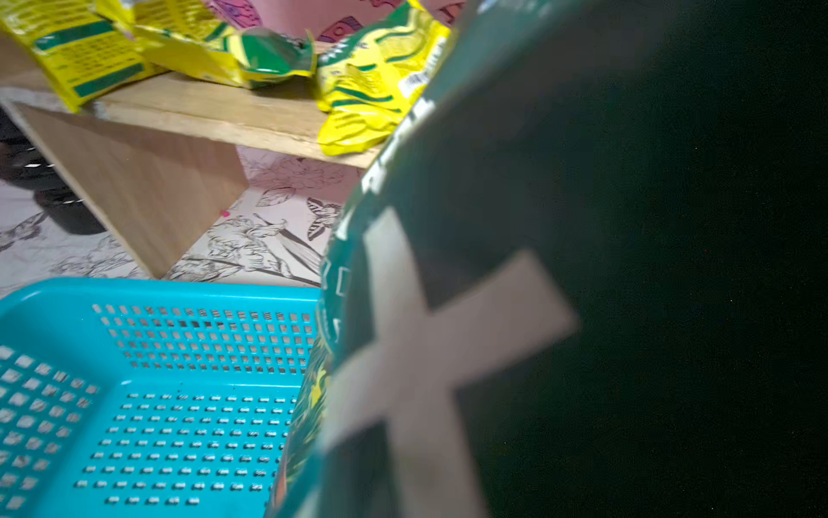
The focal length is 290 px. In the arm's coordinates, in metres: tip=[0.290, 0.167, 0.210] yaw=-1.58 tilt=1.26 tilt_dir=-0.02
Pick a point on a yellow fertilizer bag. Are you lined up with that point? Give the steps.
Yellow fertilizer bag: at (375, 72)
Where the gripper would land, going straight down: (395, 507)
Gap right in the image ≈ -0.026 m
Gap up in the image ≈ 0.182 m
Image right, in the arm's axes = (cos(yaw), sin(yaw)) = (cos(-1.58), sin(-1.58)) = (-0.009, -1.000)
Image up, in the arm's axes = (-sin(yaw), cos(yaw)) = (1.000, -0.009)
Move = gap right · image right + gap up · image up = -0.026 · (-0.009, -1.000) + 0.182 · (1.000, -0.009) = (0.182, 0.024) m
Goal = tip + move = (0.290, 0.167) + (0.182, 0.024) = (0.472, 0.191) m
Length of the move = √(0.182² + 0.024²) = 0.184 m
Lined up (within 0.02 m)? 0.184 ≥ 0.02, so no
